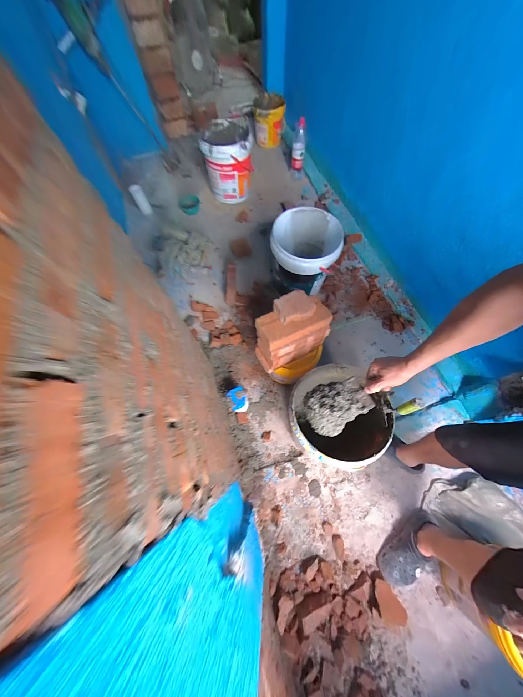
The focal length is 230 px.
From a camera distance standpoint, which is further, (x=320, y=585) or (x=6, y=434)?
(x=320, y=585)

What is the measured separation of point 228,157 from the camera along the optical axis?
1.311 metres

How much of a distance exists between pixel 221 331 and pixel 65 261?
96.2 centimetres

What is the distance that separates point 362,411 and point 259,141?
79.10 inches

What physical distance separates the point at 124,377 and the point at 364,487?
1000 millimetres

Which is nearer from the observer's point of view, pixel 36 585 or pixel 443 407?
pixel 36 585

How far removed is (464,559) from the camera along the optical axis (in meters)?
0.651

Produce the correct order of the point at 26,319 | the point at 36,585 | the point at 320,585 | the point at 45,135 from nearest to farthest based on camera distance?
the point at 36,585 → the point at 26,319 → the point at 45,135 → the point at 320,585

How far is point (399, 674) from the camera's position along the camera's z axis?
27.93 inches

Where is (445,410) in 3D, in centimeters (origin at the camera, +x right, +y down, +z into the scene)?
(82.2, 27.8, 102.2)

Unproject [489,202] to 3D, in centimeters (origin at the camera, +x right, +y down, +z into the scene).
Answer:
(76.9, -49.1, 77.2)

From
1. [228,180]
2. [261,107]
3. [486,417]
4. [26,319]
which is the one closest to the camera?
[26,319]

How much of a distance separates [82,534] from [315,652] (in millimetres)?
1039

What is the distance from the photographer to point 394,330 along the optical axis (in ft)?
3.958

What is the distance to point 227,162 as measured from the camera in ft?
4.397

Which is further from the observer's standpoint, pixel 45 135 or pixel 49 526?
pixel 45 135

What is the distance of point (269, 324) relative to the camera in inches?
27.57

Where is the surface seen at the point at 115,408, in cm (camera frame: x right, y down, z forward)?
(-15.2, 6.3, 23.8)

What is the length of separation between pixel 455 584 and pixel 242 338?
1.161 m

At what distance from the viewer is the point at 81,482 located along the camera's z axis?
0.560 feet

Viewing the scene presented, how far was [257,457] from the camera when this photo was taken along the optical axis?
0.974 metres

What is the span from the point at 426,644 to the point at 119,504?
1168mm

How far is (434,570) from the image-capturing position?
2.578ft
